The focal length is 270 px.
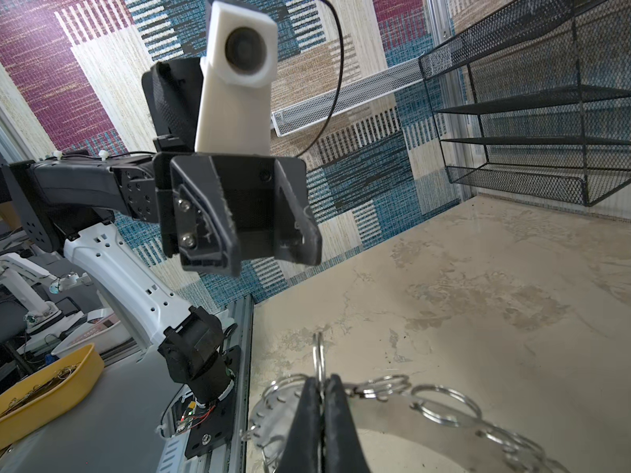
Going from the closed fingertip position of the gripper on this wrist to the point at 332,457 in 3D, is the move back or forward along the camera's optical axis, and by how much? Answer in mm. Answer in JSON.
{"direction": "back", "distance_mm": 35}

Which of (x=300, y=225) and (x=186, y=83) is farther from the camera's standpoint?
(x=186, y=83)

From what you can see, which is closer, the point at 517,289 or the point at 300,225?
the point at 300,225

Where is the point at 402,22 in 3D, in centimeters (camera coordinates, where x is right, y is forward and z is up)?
(22.5, 67.4, 51.7)

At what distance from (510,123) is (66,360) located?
48.17 inches

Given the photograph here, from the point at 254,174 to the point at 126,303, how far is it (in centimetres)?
35.5

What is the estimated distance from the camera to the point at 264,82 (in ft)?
0.53

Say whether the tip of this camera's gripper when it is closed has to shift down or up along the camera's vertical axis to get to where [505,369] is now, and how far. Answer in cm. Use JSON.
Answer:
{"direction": "down", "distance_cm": 10.4}

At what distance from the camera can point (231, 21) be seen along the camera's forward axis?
0.14 m

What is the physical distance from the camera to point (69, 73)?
579mm

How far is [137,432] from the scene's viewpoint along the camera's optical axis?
1.569 feet

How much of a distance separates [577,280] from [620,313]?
0.241ft

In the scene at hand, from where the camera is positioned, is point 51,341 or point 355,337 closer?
point 355,337

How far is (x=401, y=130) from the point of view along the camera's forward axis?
74.6 cm

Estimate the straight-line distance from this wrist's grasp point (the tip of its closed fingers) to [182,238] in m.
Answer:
0.11

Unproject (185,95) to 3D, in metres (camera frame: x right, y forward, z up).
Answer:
(-0.104, 0.214, 0.106)

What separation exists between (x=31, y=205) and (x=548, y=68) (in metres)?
0.87

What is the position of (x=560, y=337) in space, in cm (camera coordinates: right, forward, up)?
(31.0, 32.9, -11.9)

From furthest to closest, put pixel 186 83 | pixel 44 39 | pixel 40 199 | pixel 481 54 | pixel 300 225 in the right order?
pixel 44 39 → pixel 481 54 → pixel 40 199 → pixel 186 83 → pixel 300 225

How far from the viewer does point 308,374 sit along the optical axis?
45.3 cm

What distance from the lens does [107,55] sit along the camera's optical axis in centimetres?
58.3

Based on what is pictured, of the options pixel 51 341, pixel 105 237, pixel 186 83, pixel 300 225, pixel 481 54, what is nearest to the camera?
pixel 300 225

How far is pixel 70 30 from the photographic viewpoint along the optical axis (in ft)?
1.84

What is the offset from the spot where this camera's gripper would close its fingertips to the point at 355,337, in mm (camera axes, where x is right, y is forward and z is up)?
(70, 374, -118)

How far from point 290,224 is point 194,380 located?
38.2 cm

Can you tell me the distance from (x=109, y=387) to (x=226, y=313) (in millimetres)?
292

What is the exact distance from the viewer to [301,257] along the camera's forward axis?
0.15 meters
